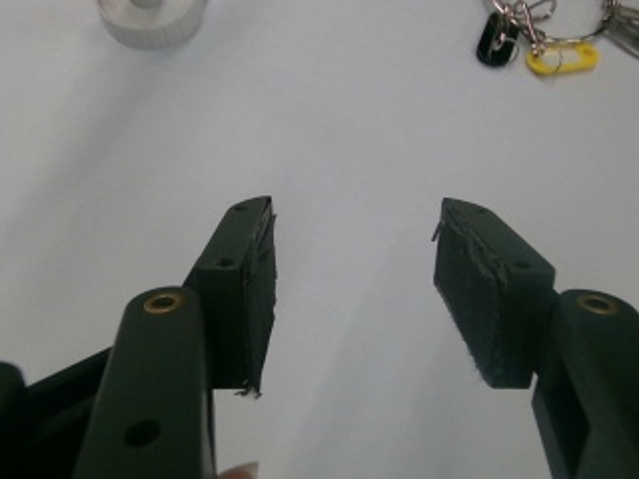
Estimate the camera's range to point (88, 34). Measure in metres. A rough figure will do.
0.26 metres
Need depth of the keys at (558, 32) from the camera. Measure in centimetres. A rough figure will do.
28 centimetres
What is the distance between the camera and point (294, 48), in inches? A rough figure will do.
10 inches
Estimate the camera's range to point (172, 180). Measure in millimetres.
228 millimetres
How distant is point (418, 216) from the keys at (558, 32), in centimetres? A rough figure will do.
17 centimetres
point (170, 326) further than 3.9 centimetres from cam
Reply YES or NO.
YES
